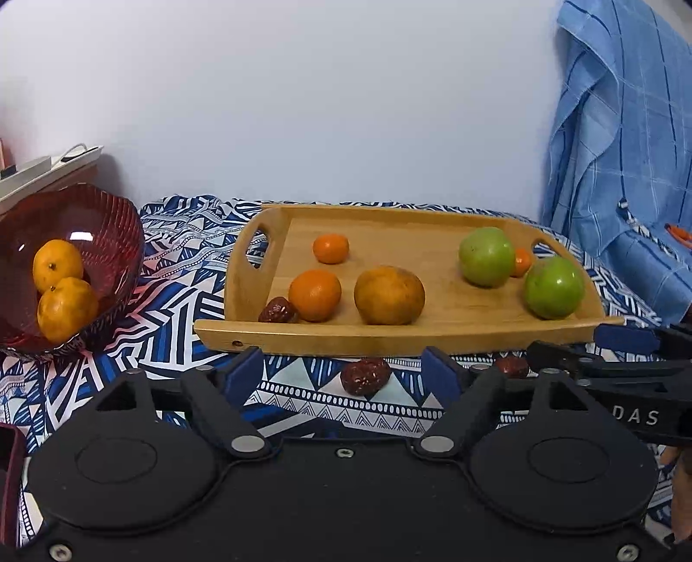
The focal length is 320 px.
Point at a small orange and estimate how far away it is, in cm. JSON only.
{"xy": [315, 289], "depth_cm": 23.0}
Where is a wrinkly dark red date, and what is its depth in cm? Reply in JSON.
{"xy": [363, 377], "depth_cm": 19.1}
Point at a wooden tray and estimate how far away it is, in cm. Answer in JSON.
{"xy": [289, 225], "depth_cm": 40.2}
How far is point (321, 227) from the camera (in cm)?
40.0
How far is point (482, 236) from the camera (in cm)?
28.3
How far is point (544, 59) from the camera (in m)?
0.473
